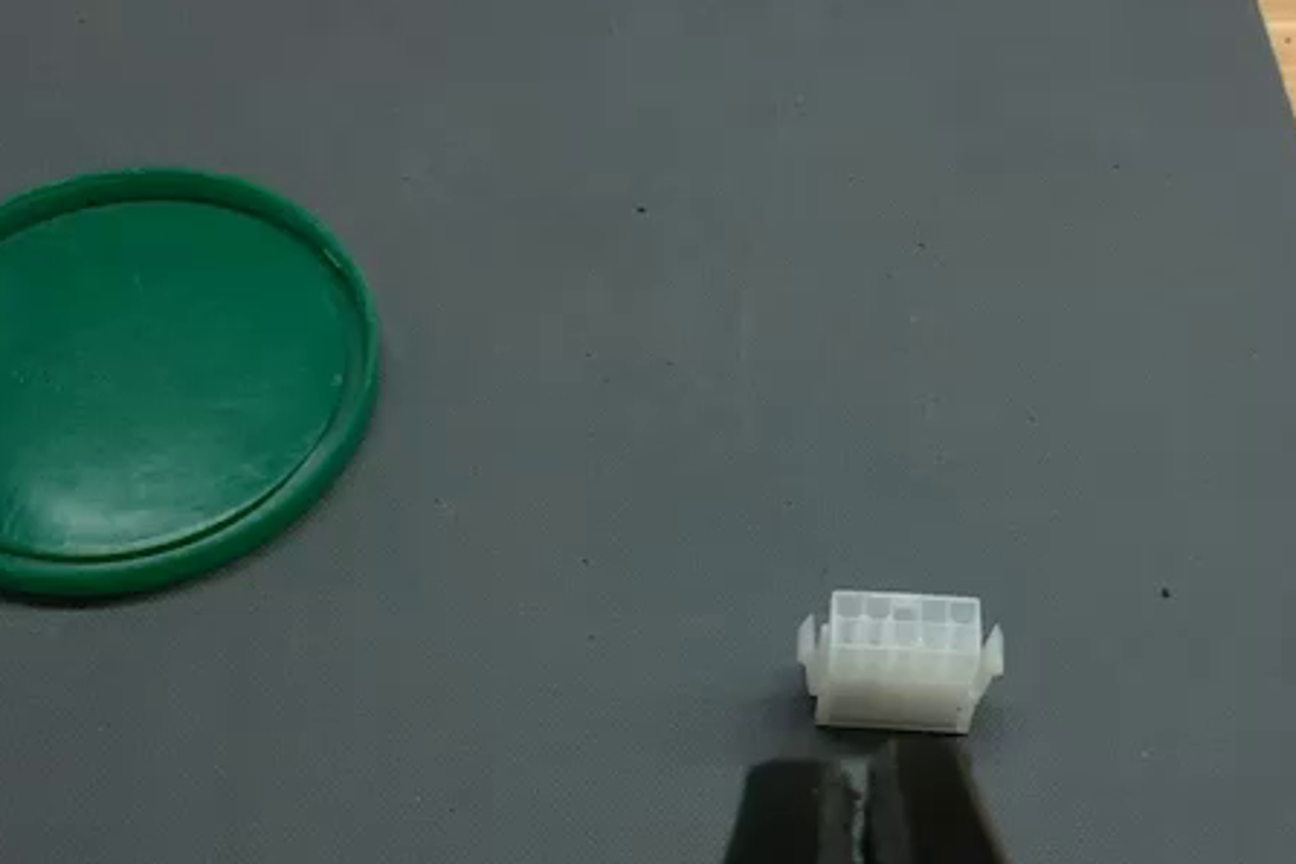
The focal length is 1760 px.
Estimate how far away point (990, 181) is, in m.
0.342
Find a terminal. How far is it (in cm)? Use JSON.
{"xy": [903, 656], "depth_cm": 25.9}
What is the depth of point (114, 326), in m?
0.309
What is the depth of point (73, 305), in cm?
31.1
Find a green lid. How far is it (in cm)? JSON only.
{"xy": [114, 372], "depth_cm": 30.3}
